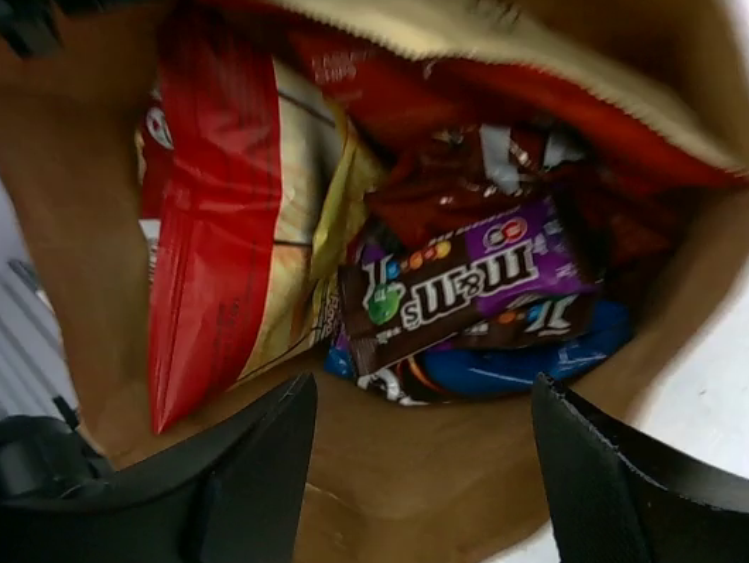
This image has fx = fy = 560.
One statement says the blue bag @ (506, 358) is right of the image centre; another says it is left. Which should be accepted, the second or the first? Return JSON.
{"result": "the first"}
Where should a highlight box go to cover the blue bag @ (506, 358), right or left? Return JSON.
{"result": "right"}
